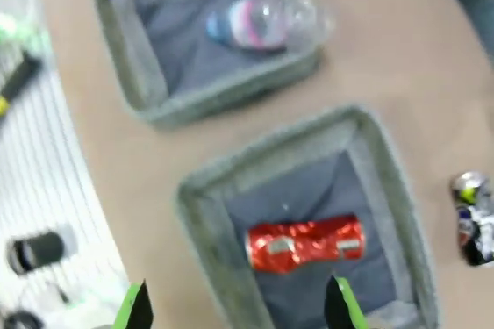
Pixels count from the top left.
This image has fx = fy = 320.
width of the crumpled red can near x=305, y=243 in scene (inches) = 1.8
camera depth of the crumpled red can near x=305, y=243 (inches) = 12.8
